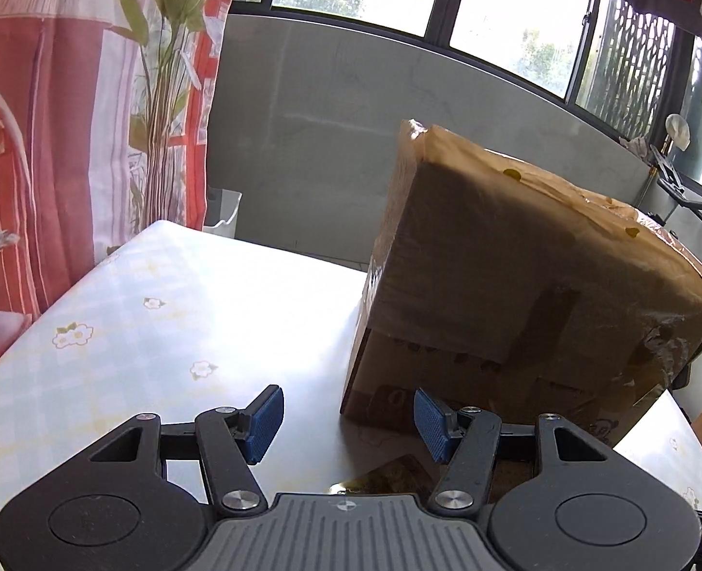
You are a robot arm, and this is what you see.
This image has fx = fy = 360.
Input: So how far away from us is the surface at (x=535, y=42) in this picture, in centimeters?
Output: Approx. 126.6 cm.
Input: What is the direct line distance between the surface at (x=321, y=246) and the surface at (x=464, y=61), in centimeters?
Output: Approx. 105.9 cm.
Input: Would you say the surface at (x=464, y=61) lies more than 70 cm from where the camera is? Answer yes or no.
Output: Yes.
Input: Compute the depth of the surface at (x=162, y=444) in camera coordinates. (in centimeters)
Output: Approx. 8.3 cm.
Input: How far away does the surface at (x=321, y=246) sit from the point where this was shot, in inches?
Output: Approx. 63.8 in.
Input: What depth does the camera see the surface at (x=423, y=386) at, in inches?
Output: Approx. 10.1 in.
